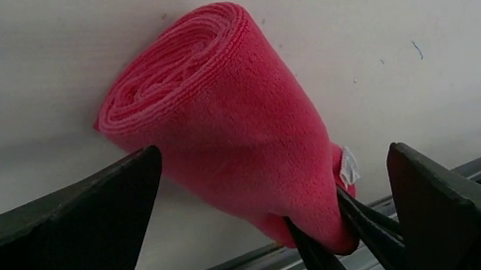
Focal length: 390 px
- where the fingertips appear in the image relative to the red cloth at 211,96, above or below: Below.
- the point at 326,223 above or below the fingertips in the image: Below.
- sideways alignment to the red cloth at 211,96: 1.0 inches to the left.
